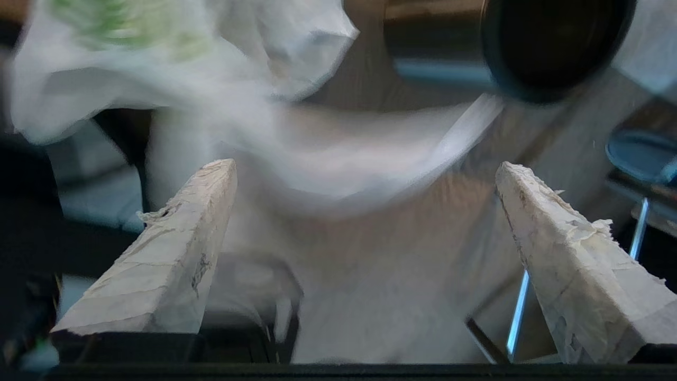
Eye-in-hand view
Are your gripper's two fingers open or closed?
They are open, with a wide gap between them.

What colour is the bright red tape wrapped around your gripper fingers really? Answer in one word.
White

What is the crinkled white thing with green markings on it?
It looks like a plastic bag.

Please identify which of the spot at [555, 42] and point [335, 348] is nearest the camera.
the spot at [555, 42]

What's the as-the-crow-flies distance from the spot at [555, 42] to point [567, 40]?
1.4 cm

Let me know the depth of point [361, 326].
104.0 cm

